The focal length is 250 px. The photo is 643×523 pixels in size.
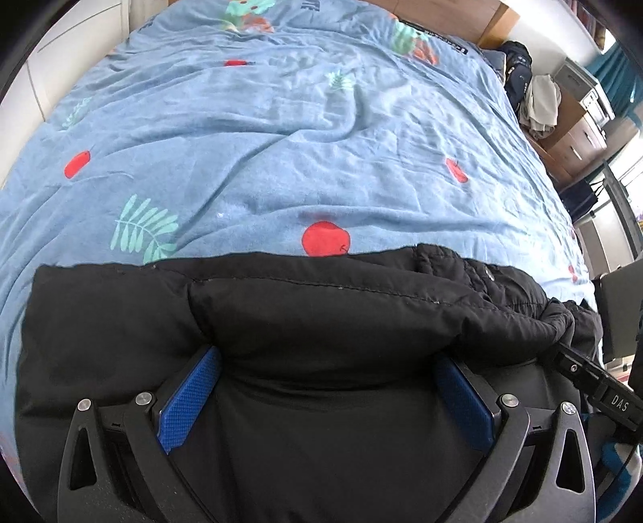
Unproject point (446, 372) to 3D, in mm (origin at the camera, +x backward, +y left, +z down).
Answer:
(-95, -55, 45)

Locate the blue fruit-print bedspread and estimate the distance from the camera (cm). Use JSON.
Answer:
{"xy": [281, 141], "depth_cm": 23.9}

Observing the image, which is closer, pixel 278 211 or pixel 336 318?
pixel 336 318

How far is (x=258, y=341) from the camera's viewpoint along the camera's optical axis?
9.8 centimetres

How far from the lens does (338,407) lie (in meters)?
0.10

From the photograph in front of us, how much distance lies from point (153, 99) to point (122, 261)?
0.28 m

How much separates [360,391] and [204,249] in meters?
0.15

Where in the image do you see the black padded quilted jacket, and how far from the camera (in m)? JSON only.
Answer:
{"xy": [341, 317], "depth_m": 0.095}

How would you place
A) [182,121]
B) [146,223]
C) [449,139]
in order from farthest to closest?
[449,139], [182,121], [146,223]

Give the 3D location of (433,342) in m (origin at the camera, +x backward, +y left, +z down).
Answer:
(-0.096, -0.047, 0.030)

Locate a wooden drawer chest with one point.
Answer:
(578, 136)

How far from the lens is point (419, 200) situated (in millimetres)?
254

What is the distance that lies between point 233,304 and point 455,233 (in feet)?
0.83

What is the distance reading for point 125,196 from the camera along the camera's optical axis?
0.18m

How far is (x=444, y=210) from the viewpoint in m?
0.26

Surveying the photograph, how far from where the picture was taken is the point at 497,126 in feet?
1.54

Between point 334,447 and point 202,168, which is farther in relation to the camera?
point 202,168

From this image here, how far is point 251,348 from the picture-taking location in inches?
3.97

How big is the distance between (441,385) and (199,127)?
32.9cm

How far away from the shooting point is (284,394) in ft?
0.35
